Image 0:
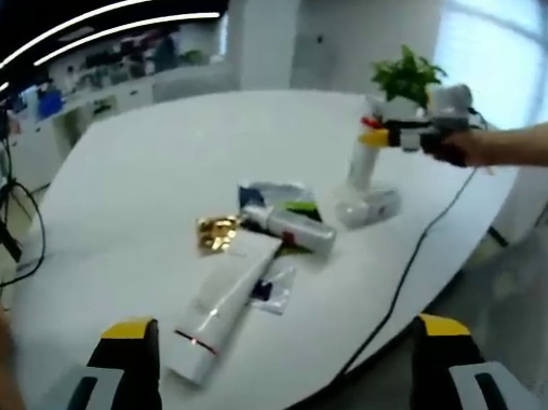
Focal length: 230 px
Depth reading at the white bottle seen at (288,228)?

~27.4 centimetres

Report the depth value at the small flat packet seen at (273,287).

~23.9 centimetres

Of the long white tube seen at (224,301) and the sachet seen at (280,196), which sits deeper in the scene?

the sachet

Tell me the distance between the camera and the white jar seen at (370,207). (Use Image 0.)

~32.1 centimetres

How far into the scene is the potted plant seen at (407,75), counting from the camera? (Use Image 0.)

~76.5 centimetres

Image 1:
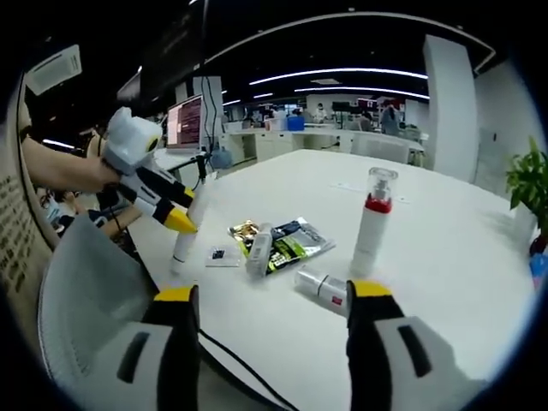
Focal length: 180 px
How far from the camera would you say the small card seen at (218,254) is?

~32.8 centimetres

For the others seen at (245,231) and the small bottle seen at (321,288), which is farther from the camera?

the others

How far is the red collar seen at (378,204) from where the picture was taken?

~20.0 centimetres

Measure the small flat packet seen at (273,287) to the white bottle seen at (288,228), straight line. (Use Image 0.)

~7.4 centimetres

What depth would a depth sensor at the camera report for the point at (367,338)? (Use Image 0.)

~19.3 centimetres

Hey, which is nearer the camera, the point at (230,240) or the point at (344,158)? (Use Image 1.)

the point at (230,240)

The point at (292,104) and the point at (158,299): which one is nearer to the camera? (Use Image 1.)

the point at (158,299)

